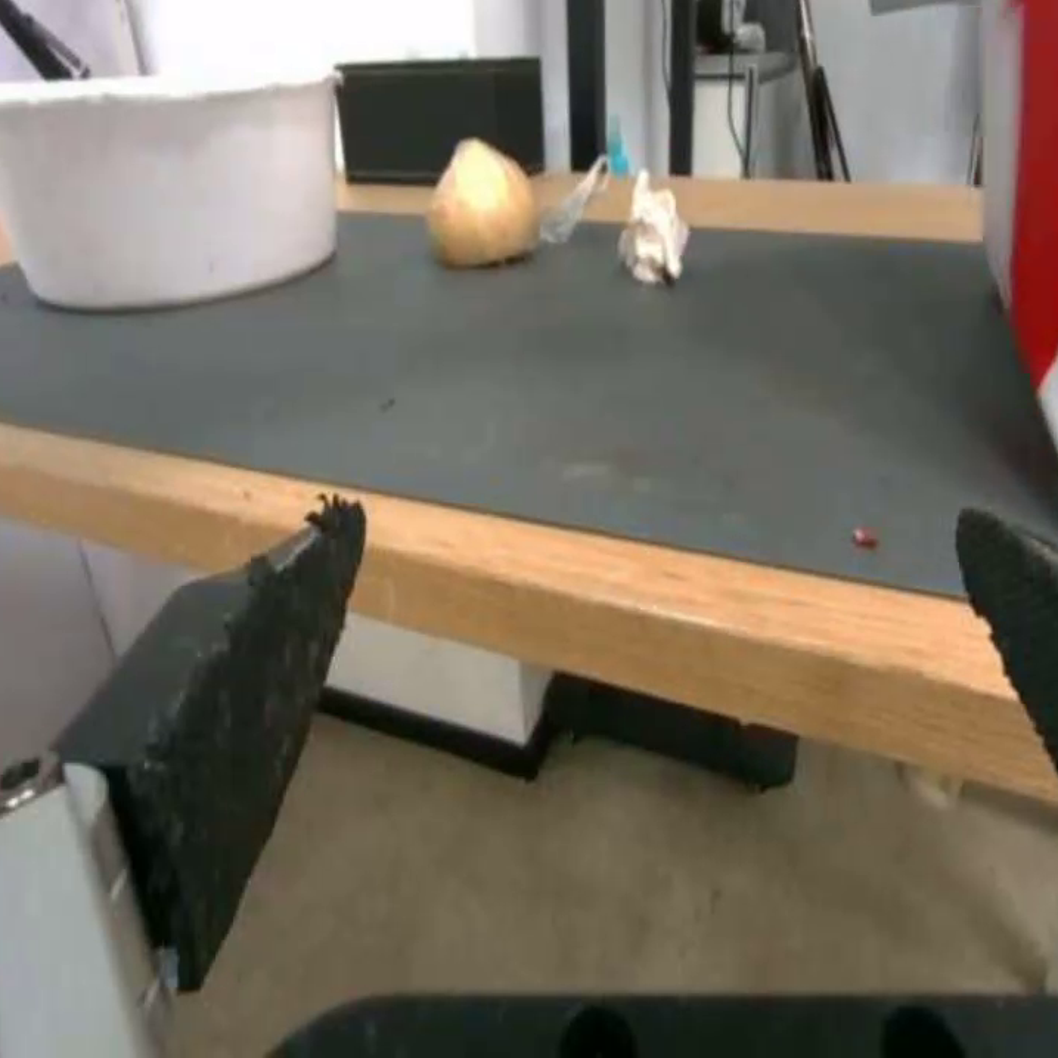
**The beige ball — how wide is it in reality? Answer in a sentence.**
It's about 72 mm across.

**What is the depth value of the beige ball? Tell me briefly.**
Approximately 480 mm.

